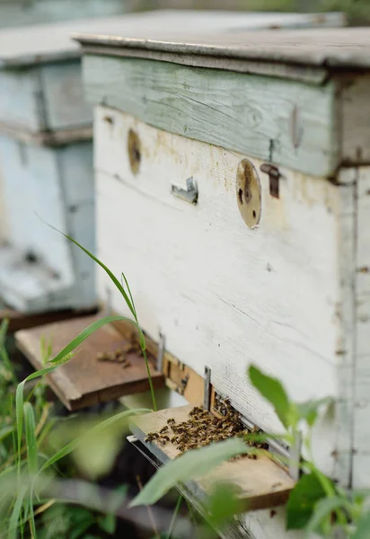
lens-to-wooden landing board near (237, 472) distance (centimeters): 107.4
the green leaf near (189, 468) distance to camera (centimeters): 97.7
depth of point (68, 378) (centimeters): 140.4
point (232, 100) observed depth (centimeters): 111.3
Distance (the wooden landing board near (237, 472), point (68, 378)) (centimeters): 38.8
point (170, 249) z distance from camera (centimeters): 133.4
